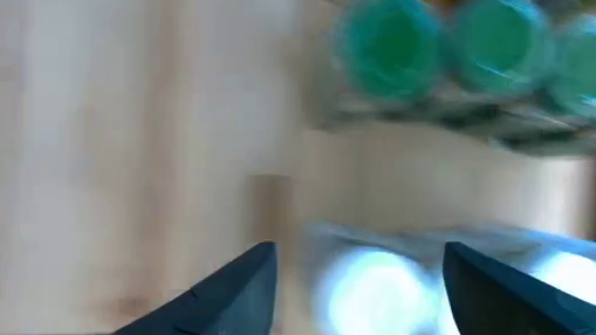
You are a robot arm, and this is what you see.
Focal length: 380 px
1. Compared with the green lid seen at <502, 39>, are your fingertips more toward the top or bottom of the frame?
Bottom.
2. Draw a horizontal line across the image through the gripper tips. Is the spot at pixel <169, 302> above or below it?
Below.
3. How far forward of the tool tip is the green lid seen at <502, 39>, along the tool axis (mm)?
74 millimeters.
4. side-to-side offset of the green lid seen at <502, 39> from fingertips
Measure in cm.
6.3 centimeters to the right.
